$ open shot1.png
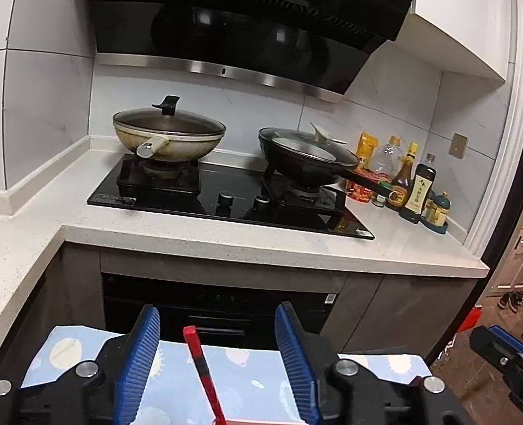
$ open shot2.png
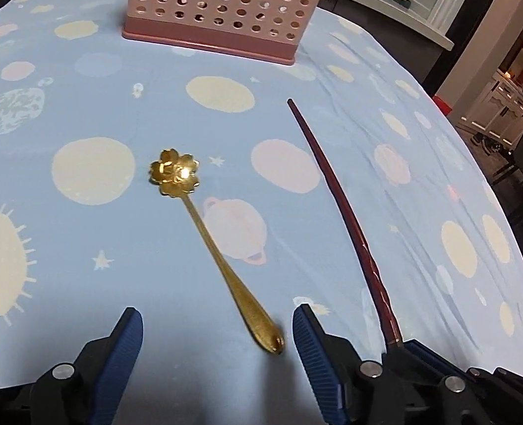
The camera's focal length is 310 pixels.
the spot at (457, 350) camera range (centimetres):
16.6
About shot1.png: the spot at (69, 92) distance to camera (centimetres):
73.2
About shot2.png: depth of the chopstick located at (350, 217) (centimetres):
19.3
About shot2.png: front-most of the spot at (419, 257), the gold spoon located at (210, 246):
gold spoon located at (210, 246)
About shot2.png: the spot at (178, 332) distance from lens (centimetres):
12.1
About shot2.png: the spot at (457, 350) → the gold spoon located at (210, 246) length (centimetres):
18.5
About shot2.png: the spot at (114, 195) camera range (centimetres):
14.7
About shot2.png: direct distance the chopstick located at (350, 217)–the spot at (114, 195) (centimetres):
14.3
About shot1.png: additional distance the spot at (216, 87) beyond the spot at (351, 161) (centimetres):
15.6
